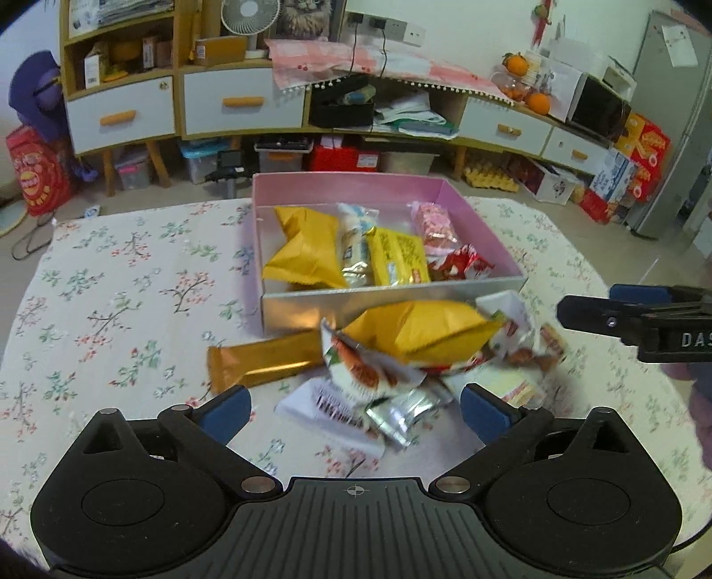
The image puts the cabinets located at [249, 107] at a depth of eighty-one centimetres.
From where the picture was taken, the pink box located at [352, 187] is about thirty-nine centimetres away.
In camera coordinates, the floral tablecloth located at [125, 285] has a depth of twenty-seven centimetres.
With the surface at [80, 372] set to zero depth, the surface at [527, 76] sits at eighty-five centimetres.
